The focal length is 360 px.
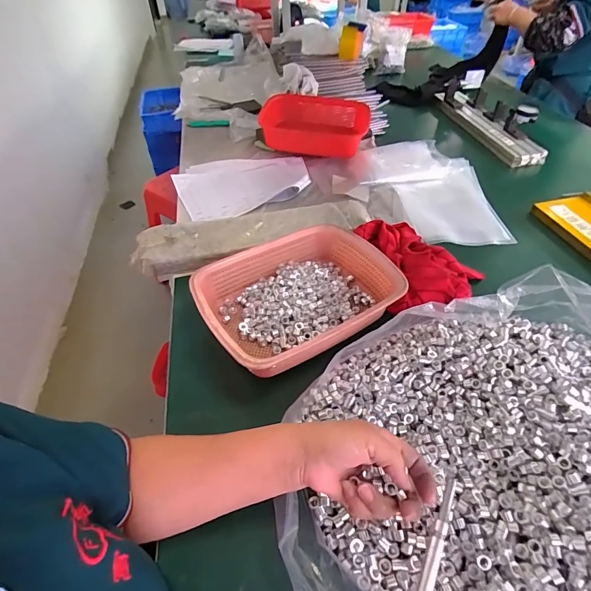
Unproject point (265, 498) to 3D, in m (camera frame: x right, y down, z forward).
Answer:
(-0.030, 0.201, 0.361)

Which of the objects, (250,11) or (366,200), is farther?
(250,11)

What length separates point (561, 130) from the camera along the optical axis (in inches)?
45.87

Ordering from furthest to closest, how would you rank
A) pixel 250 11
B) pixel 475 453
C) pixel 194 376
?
pixel 250 11 → pixel 194 376 → pixel 475 453

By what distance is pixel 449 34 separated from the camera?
224.4cm

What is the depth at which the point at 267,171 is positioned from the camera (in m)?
0.933

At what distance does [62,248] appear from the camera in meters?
1.685

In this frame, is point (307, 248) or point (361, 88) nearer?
point (307, 248)

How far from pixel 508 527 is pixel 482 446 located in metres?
0.079

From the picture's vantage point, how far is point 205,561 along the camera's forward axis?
369 millimetres

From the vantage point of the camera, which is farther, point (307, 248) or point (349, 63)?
point (349, 63)

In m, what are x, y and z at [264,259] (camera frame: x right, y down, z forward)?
(-0.053, -0.061, 0.620)

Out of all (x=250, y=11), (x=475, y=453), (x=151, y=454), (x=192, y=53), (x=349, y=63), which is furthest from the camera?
(x=250, y=11)

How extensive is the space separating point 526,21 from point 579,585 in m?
1.586

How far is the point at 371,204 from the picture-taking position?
833 mm

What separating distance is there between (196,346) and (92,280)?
1299 millimetres

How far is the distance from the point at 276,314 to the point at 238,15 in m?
2.373

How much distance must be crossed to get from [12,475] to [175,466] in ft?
0.549

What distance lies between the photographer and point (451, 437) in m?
0.422

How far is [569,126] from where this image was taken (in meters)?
1.170

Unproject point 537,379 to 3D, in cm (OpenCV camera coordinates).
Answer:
(28.6, 10.0, 43.1)

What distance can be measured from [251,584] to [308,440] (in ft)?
0.527

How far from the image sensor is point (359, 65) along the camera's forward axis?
3.928 feet
